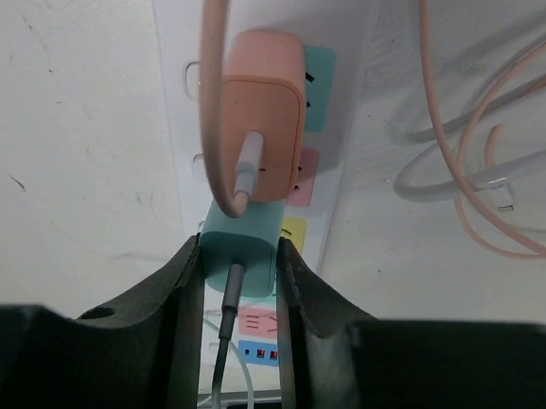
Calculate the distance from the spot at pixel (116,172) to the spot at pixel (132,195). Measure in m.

0.018 metres.

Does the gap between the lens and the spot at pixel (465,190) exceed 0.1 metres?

Yes.

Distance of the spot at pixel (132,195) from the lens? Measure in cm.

22.1 centimetres.

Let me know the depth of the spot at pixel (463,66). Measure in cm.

15.3 centimetres.

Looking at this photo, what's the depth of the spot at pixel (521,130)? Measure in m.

0.169 metres.

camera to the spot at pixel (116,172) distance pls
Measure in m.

0.209 metres.

